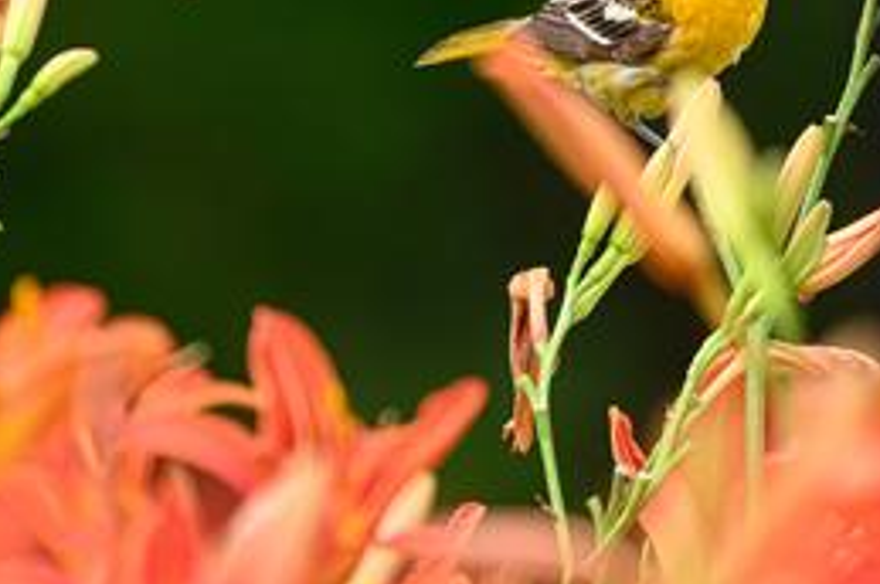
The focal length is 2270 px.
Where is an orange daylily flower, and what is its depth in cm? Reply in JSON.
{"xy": [310, 429], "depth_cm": 70.7}
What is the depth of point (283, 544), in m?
0.560
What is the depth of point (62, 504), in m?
0.747
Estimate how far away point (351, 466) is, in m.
0.717
